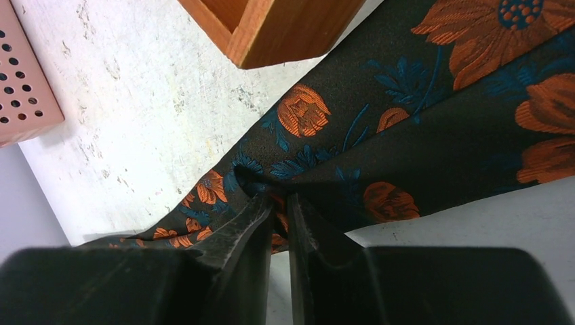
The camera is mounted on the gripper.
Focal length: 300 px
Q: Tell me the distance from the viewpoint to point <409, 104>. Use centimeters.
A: approx. 10cm
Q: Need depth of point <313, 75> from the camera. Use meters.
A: approx. 0.12m
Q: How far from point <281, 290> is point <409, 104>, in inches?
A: approx. 6in
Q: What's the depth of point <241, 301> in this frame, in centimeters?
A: approx. 6cm
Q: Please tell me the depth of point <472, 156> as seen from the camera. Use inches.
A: approx. 4in
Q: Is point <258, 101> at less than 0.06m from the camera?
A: no
